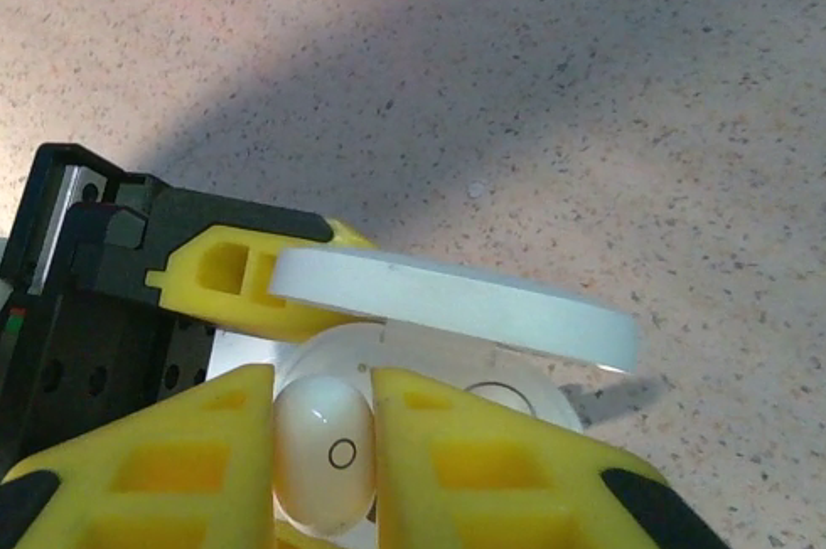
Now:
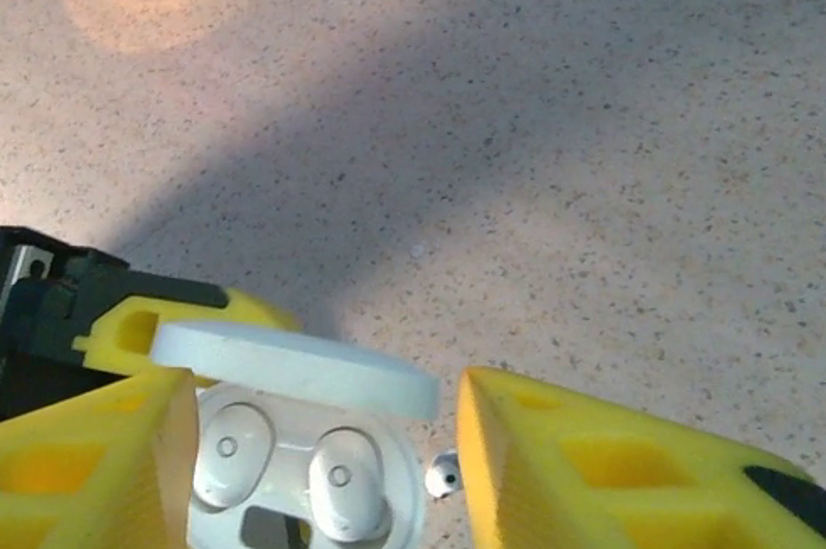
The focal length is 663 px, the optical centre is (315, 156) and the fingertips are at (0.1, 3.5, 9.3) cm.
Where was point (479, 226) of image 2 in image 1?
[549, 164]
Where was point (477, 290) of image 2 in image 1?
[545, 236]
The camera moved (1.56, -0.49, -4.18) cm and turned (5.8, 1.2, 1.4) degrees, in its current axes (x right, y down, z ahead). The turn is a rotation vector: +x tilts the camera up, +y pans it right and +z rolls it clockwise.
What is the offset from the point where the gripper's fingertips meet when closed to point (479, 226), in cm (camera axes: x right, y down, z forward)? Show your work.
Same point in image 1: (549, 164)
Lens distortion: small
Without the rotation = (549, 164) rotated by (-5.8, -1.2, -1.4) degrees = (536, 226)
Disparity in x = 536 - 479 = 57 px
Pixels from centre = 536 - 315 = 221 px
Depth = (focal length * move right - pixels from centre * move ahead) / disparity = (663 * 1.56 - 221 * (-4.18)) / 57 = (1034.28 - (-923.78)) / 57 = 1958.06 / 57 = 34.4 cm
Right of the camera = (x - centre x) * depth / focal length = (479 - 315) * 34.4 / 663 = 8.5 cm
Down from the camera = (y - centre y) * depth / focal length = (226 - 156) * 34.4 / 663 = 3.6 cm
Offset = (right, down, depth) - fingertips = (8.5, 3.6, 34.4) - (0.1, 3.5, 9.3) = (8.4, 0.1, 25.1) cm
Is that point where the fingertips would close? no
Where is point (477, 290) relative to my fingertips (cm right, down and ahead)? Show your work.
Same point in image 1: (545, 236)
Lens distortion: small
Without the rotation = (545, 236) rotated by (-5.8, -1.2, -1.4) degrees = (536, 299)
Disparity in x = 536 - 477 = 59 px
Pixels from centre = 536 - 315 = 221 px
Depth = (focal length * move right - pixels from centre * move ahead) / disparity = (663 * 1.56 - 221 * (-4.18)) / 59 = (1034.28 - (-923.78)) / 59 = 1958.06 / 59 = 33.2 cm
Right of the camera = (x - centre x) * depth / focal length = (477 - 315) * 33.2 / 663 = 8.1 cm
Down from the camera = (y - centre y) * depth / focal length = (290 - 156) * 33.2 / 663 = 6.7 cm
Offset = (right, down, depth) - fingertips = (8.1, 6.7, 33.2) - (0.1, 3.5, 9.3) = (8.0, 3.2, 23.9) cm
Is that point where the fingertips would close? no
